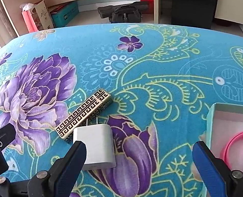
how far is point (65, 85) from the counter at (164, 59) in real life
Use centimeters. about 15.7 centimeters
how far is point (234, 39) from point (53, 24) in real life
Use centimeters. about 149.7 centimeters
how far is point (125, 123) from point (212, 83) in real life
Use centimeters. about 13.2 centimeters
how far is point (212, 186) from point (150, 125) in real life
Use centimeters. about 11.0 centimeters
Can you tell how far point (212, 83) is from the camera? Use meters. about 0.188 meters
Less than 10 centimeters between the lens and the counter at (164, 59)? no
